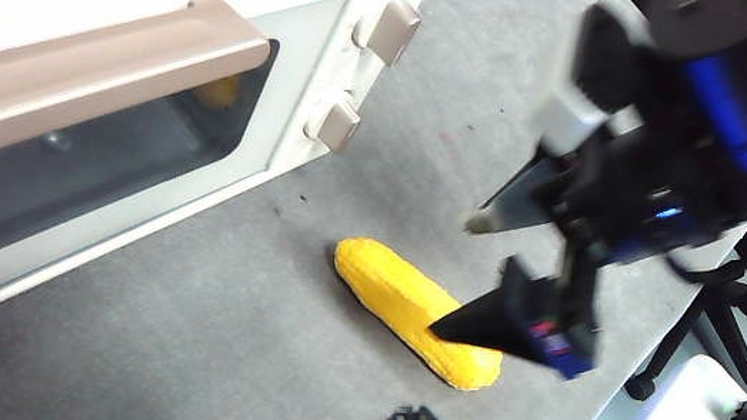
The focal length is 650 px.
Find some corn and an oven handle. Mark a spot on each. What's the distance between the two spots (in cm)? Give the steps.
Corn: pixel (410, 310), depth ≈ 41.0 cm
Oven handle: pixel (87, 77), depth ≈ 18.5 cm
Difference in the image plane ≈ 11.5 cm
Depth difference = 41.0 − 18.5 = 22.5 cm
Total distance = √(difference in the image plane² + depth difference²) = √(11.5² + 22.5²) = 25.3 cm
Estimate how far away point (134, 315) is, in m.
0.357
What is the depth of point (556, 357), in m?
0.304
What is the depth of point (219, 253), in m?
0.398
